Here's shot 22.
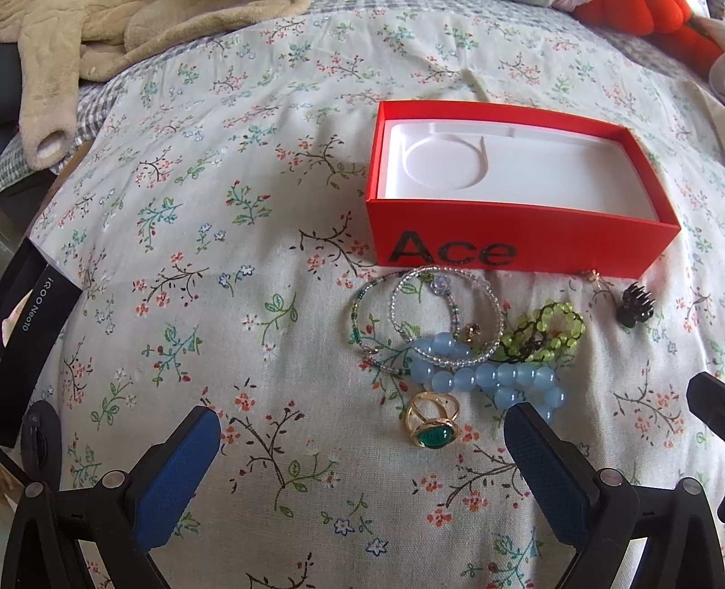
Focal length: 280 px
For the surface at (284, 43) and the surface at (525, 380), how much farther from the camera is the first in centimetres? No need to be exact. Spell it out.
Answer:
nineteen centimetres
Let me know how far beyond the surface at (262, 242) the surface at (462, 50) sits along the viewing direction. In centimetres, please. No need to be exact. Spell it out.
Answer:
eleven centimetres
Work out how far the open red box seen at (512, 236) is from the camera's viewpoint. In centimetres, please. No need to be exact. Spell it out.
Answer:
sixteen centimetres
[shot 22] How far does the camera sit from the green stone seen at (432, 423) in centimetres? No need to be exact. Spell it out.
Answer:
fourteen centimetres
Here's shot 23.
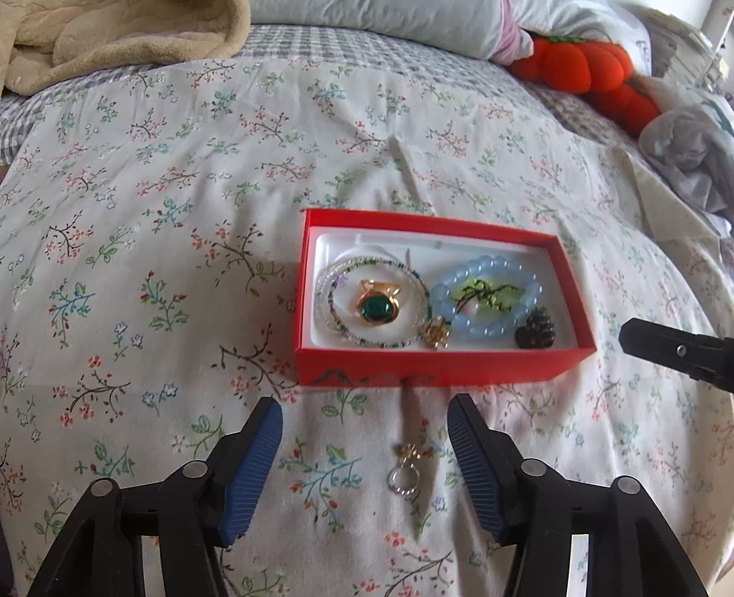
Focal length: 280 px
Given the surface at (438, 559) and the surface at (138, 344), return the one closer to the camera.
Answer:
the surface at (438, 559)
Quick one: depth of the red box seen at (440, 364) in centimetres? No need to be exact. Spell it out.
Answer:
seventeen centimetres
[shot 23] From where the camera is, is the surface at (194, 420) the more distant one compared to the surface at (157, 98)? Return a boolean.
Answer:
false
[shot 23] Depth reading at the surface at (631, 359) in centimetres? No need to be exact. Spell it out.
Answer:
twenty-five centimetres
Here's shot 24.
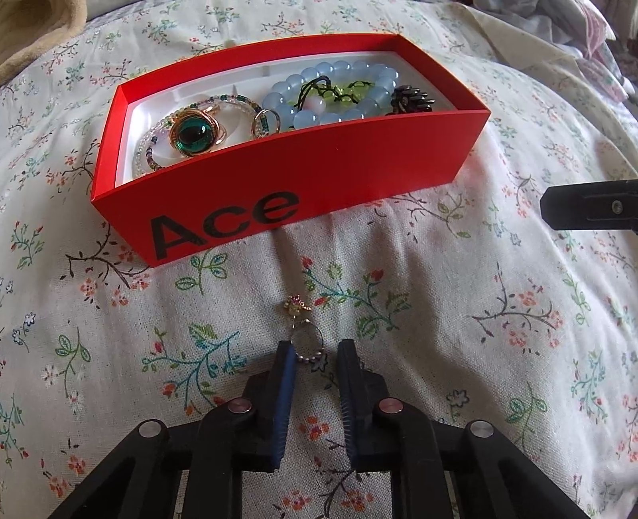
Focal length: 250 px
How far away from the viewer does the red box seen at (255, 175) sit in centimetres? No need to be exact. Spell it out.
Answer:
eleven centimetres
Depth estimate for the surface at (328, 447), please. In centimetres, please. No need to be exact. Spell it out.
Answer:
ten centimetres
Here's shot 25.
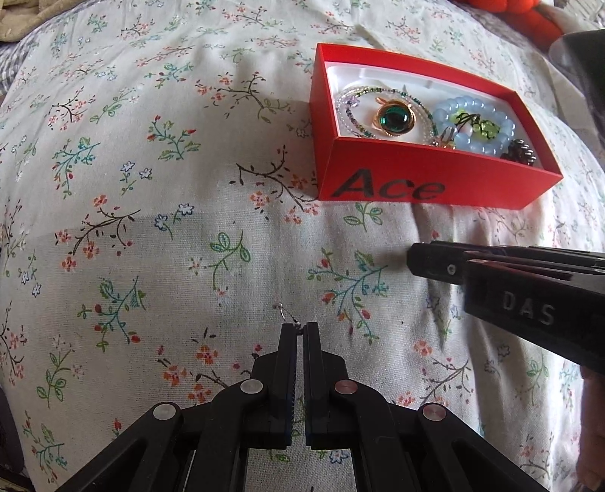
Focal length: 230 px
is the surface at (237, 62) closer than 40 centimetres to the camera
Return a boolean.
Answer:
true
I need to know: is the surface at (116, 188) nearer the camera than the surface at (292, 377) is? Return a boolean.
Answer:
false
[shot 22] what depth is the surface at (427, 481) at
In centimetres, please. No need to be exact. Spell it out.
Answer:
fourteen centimetres
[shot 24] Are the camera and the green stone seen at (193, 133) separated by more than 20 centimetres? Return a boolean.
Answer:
false
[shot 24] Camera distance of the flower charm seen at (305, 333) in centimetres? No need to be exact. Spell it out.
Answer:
twelve centimetres
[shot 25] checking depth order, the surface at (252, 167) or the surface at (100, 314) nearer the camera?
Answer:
the surface at (100, 314)
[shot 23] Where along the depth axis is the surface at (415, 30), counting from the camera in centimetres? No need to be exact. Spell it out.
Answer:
fifty-one centimetres
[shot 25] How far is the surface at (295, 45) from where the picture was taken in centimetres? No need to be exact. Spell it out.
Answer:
twenty-three centimetres
